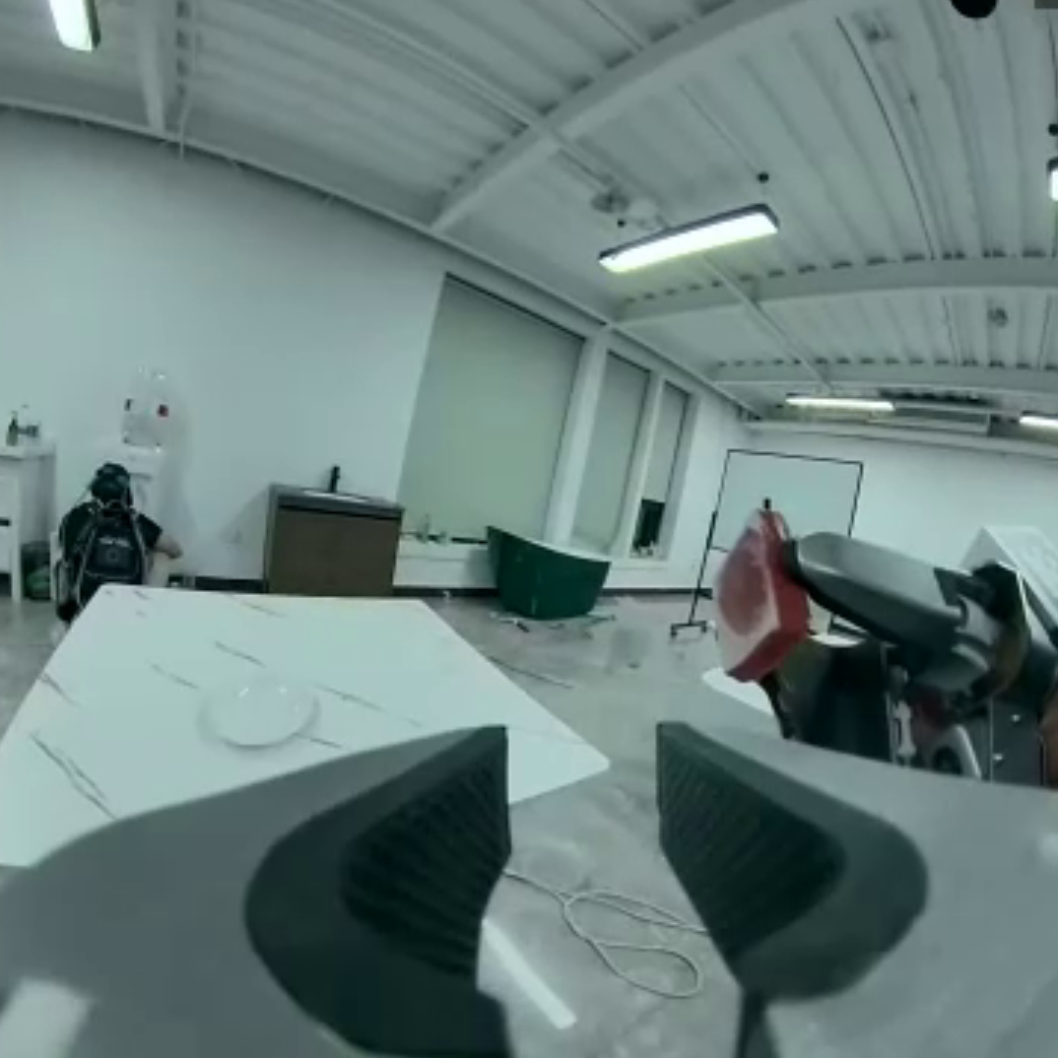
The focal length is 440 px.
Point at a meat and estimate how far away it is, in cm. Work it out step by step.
Position in the image: (755, 598)
Edge pixels: (742, 529), (773, 668)
Apparent size = sqrt((773 - 742)**2 + (668 - 529)**2) = 142 px
True size ~ 6.7 cm
Depth = focal length * true size / apparent size = 440 * 6.7 / 142 = 20.8 cm
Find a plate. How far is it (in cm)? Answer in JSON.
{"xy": [261, 710], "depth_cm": 48.1}
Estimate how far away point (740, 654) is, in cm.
19.8
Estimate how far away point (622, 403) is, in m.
4.649
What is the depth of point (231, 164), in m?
2.037
